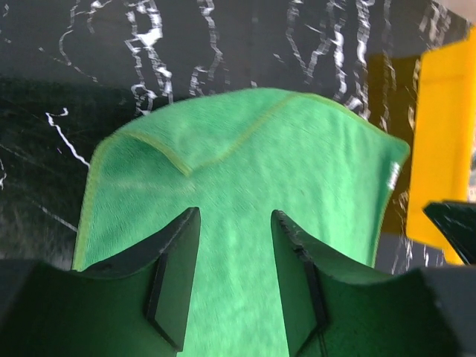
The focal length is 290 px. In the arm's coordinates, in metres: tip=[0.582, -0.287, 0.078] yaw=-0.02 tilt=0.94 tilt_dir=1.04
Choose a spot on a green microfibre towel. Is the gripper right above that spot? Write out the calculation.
Green microfibre towel: pixel (240, 155)
Spot straight below the gripper: (188, 203)
Offset right in the picture ~ 0.040 m
Offset up in the picture ~ 0.033 m
Picture right, in the arm's axes = (cos(yaw), sin(yaw)) = (cos(-0.02), sin(-0.02)) = (1.000, -0.020)
Picture up, in the arm's axes = (-sin(yaw), cos(yaw)) = (0.020, 1.000)
Move = offset right * picture right + offset up * picture up = 0.040 * (1.000, -0.020) + 0.033 * (0.020, 1.000) = (0.041, 0.032) m
New position = tip + move = (0.582, -0.287) + (0.041, 0.032) = (0.623, -0.255) m
Length of the move = sqrt(0.041**2 + 0.032**2) = 0.052 m
Lined up (within 0.02 m)? 0.052 >= 0.02, so no
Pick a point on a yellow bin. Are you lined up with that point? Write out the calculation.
Yellow bin: pixel (447, 92)
Spot straight below the gripper: (188, 203)
Offset right in the picture ~ 0.274 m
Offset up in the picture ~ 0.103 m
Picture right, in the arm's axes = (cos(yaw), sin(yaw)) = (cos(-0.02), sin(-0.02)) = (1.000, -0.020)
Picture up, in the arm's axes = (-sin(yaw), cos(yaw)) = (0.020, 1.000)
Move = offset right * picture right + offset up * picture up = 0.274 * (1.000, -0.020) + 0.103 * (0.020, 1.000) = (0.276, 0.098) m
New position = tip + move = (0.582, -0.287) + (0.276, 0.098) = (0.858, -0.189) m
Length of the move = sqrt(0.276**2 + 0.098**2) = 0.293 m
Lined up (within 0.02 m)? 0.293 >= 0.02, so no
